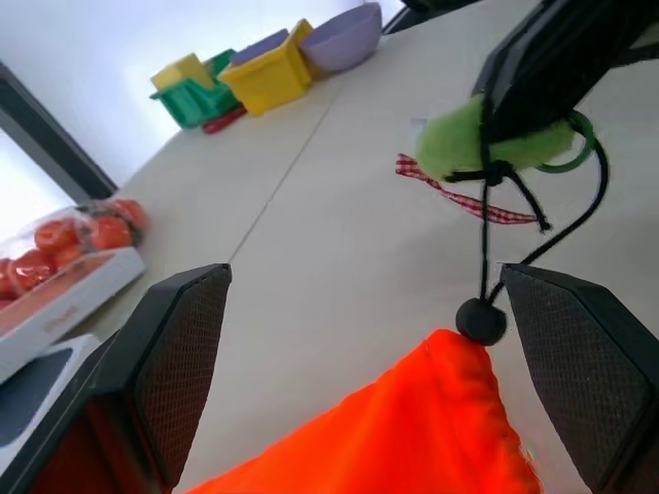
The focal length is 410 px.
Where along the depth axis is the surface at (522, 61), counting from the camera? ~119 millimeters
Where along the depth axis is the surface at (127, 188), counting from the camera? ~644 millimeters
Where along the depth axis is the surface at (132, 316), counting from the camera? ~69 millimeters
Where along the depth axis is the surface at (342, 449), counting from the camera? ~151 millimeters
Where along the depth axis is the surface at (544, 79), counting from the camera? ~120 millimeters
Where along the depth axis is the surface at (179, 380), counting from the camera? ~70 millimeters
